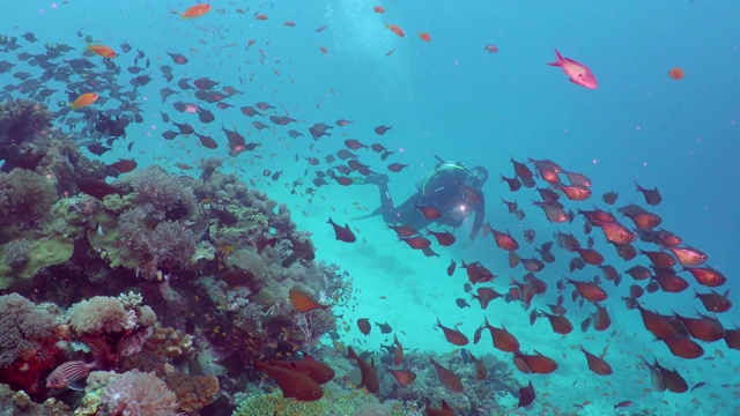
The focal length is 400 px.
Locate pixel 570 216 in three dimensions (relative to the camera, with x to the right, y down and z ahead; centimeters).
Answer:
(393, 17, 790)

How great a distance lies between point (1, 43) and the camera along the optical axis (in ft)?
37.2

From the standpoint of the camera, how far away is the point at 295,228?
9562mm

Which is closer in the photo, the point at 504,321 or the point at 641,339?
the point at 504,321

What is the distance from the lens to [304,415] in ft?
15.3

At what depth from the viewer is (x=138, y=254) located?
459 cm

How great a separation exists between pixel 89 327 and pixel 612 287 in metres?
35.4

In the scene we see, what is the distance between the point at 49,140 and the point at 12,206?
3.53 metres

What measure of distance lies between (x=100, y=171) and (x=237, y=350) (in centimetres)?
437

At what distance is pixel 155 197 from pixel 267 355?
8.53ft

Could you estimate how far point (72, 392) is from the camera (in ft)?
10.9

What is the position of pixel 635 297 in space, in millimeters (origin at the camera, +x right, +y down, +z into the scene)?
(5566, 1880, 8461)

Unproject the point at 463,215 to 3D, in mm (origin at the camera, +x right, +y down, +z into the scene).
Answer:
(3081, 249, 13352)

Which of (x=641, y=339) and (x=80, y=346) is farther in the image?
(x=641, y=339)

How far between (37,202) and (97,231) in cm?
83

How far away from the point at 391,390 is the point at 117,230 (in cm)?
645

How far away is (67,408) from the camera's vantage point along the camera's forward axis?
3098 millimetres

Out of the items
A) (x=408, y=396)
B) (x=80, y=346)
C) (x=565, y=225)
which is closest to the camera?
(x=80, y=346)

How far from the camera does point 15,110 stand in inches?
298

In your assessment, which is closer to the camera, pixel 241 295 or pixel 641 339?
pixel 241 295

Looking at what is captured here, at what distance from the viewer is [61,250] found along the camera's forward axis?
4.46 meters

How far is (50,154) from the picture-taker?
6672 millimetres

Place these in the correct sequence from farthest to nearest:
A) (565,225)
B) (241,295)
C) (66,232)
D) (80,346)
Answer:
(565,225) > (241,295) > (66,232) > (80,346)
